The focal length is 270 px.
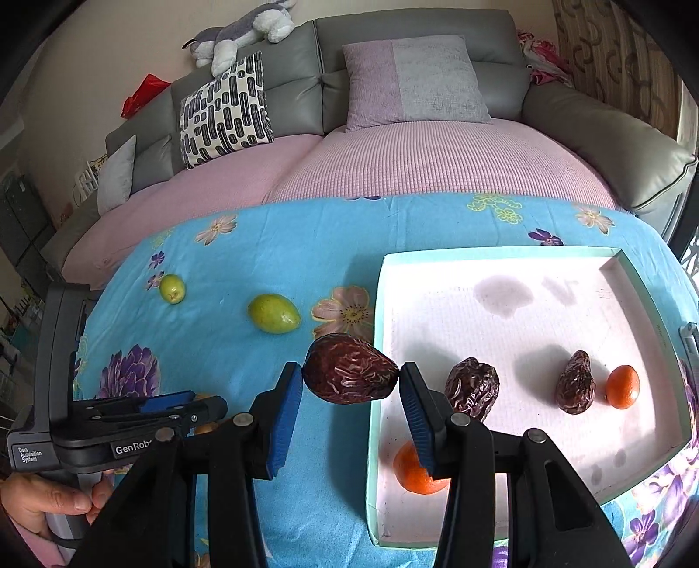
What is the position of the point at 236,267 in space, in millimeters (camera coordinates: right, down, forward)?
(-149, -45, 334)

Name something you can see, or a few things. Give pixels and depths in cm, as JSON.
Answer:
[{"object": "pink-covered grey sofa", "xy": [392, 166], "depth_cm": 43.1}, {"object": "dark wrinkled date", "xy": [350, 369], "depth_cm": 11.5}]

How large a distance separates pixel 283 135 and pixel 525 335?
0.972 meters

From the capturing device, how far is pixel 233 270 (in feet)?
1.087

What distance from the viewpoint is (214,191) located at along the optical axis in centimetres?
57.0

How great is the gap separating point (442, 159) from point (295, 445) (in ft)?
1.580

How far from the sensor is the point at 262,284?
11.87 inches

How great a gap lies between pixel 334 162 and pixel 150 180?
1.164 m

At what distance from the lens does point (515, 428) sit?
149 millimetres

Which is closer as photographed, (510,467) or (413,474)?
(510,467)

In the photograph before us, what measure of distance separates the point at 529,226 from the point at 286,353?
1.055 feet

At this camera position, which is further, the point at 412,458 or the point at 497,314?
the point at 497,314

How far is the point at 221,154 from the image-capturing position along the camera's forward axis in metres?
0.755

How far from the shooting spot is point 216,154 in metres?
0.750

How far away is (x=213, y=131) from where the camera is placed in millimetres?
703

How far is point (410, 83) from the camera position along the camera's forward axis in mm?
529

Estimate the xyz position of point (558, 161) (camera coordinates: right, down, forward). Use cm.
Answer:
(42.6, -28.2, 36.2)

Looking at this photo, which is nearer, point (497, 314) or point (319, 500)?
point (319, 500)
